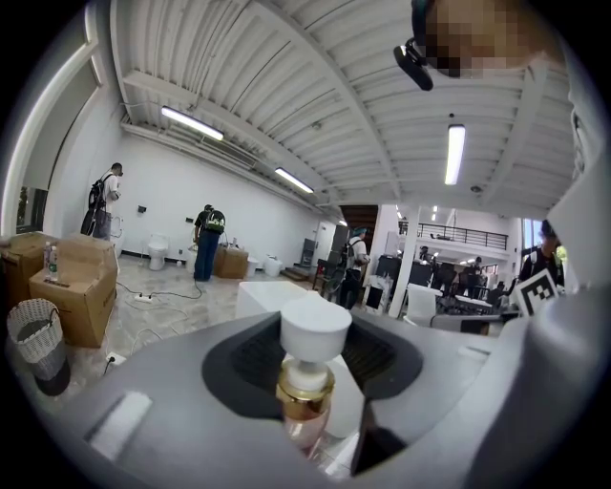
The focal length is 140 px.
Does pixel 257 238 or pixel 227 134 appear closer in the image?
pixel 227 134

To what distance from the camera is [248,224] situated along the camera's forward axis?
12.251 ft

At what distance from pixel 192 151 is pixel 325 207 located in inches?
162.88

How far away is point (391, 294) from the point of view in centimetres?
298.3

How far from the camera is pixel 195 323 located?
1172 millimetres

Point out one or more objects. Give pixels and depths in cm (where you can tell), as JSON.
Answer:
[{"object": "bottle", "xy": [306, 382]}, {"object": "bathtub", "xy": [271, 296], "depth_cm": 126.9}]

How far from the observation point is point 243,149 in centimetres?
258.0

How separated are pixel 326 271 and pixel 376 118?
11.765 ft

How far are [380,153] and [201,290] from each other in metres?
3.399

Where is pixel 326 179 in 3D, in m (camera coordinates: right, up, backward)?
(0.451, 1.608, -3.377)

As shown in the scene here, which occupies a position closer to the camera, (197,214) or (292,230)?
(197,214)

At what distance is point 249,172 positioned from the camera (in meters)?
3.099

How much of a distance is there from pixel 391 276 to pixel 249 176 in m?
4.149

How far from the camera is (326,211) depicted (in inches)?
200.18

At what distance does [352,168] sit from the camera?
104.59 inches

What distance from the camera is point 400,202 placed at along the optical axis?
2.956 m

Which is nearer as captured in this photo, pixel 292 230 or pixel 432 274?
pixel 432 274

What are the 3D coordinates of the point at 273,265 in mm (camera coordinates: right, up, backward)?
(-956, -595, -3917)
